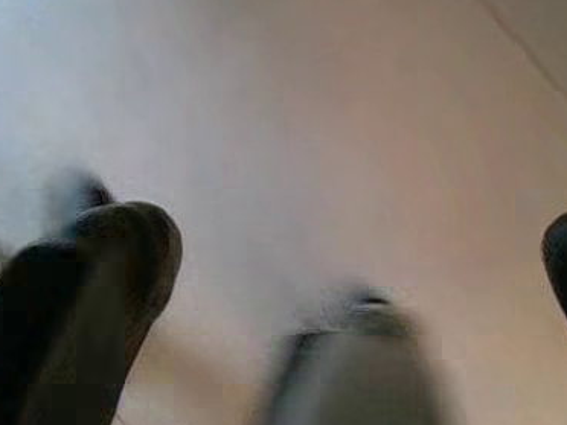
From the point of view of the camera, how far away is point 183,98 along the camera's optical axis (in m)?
0.64

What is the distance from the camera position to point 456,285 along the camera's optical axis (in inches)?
24.45

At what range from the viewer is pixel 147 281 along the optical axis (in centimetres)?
9.5

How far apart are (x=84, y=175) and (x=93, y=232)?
0.61m

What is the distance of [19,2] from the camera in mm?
657

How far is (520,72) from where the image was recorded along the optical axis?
0.60m

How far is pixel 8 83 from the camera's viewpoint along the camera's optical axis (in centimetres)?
66.8

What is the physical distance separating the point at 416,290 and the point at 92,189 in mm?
354

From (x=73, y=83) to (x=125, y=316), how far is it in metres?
0.62

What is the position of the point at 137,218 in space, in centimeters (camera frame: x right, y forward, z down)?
(-2.3, 9.9, 0.1)

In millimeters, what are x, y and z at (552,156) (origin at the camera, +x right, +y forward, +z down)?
(270, 600, -56)

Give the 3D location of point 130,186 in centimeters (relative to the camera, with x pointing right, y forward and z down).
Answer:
(-16.2, 66.2, -2.8)

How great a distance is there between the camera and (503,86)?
599 mm

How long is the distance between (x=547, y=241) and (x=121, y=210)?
0.07 metres

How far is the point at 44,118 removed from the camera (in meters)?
0.67

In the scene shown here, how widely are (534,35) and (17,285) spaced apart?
0.62 m

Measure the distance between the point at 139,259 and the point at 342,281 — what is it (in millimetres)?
557

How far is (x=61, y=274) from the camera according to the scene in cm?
7.3
